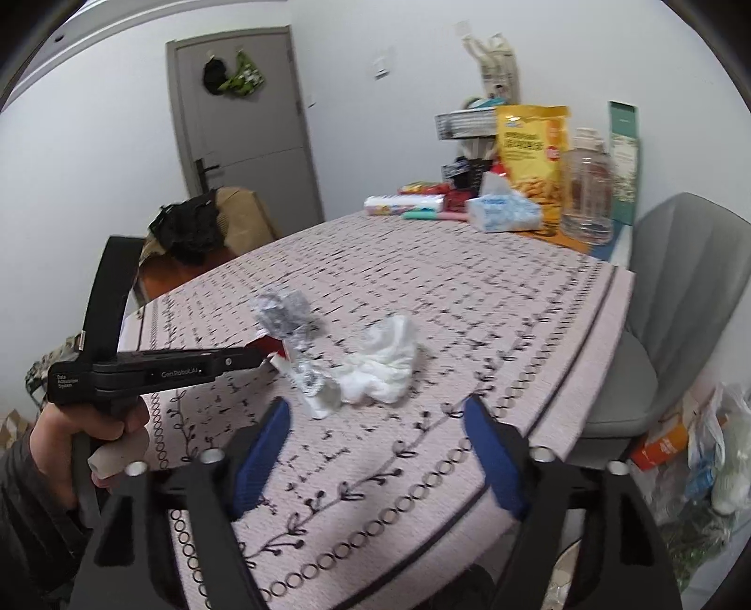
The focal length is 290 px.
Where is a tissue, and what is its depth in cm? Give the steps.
Pixel: (385, 361)
Opposite edges: (351, 404), (416, 326)
Size in the image = sqrt((416 - 351)**2 + (404 - 326)**2) = 102 px
Actual size ~ 7.7 cm
Depth = focal length * actual size / size in the image = 290 * 7.7 / 102 = 21.9 cm
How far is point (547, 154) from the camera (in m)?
0.492
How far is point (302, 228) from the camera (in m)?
1.955
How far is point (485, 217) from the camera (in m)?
0.480
